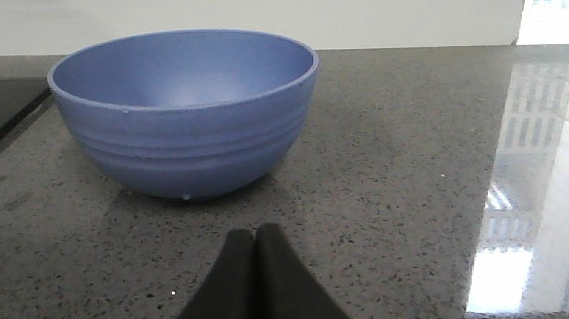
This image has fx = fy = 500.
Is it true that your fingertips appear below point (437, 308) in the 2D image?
No.
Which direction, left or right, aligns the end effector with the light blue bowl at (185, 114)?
Left!
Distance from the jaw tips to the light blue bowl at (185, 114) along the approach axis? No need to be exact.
Around 11 cm forward.
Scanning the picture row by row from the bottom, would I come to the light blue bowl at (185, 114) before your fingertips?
No.
